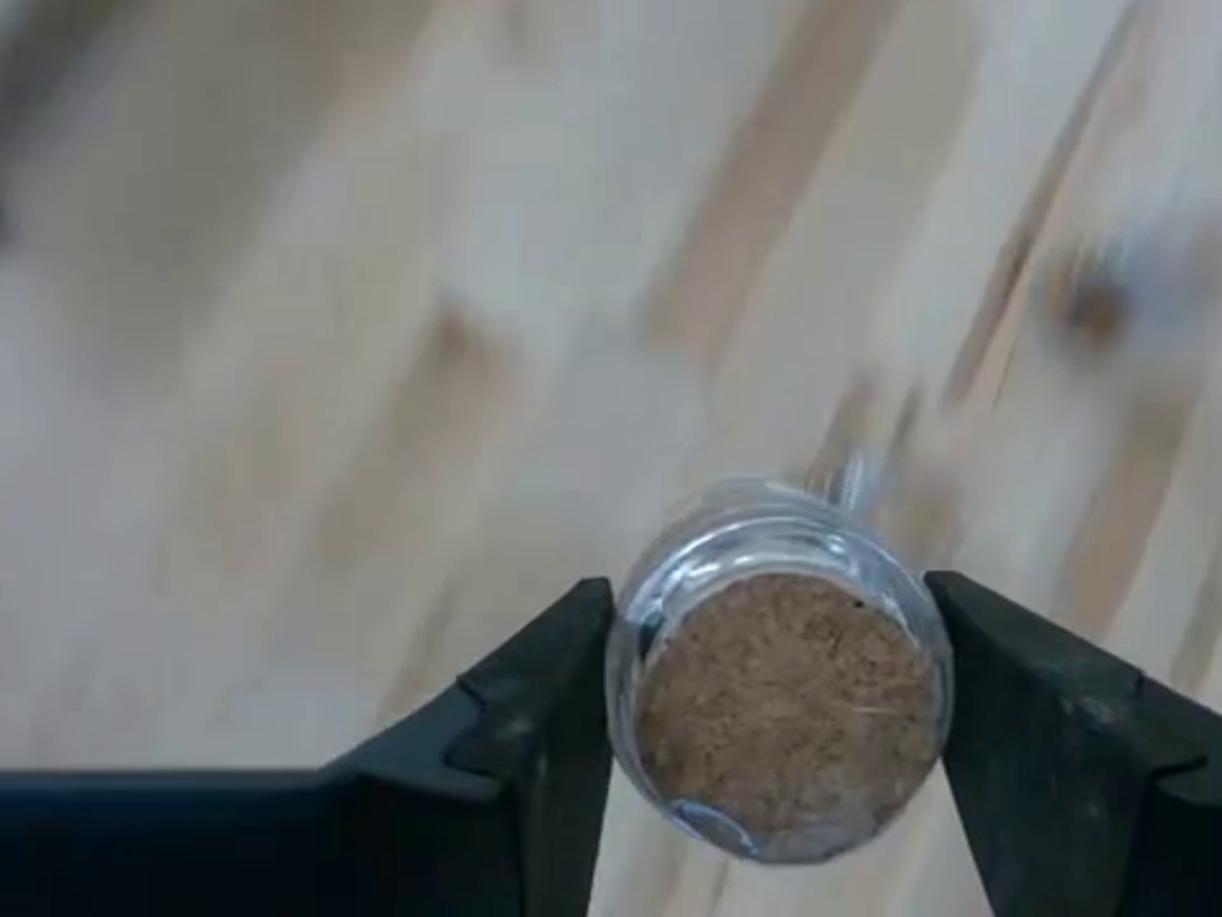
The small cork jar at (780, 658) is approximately 0.038 m in width.
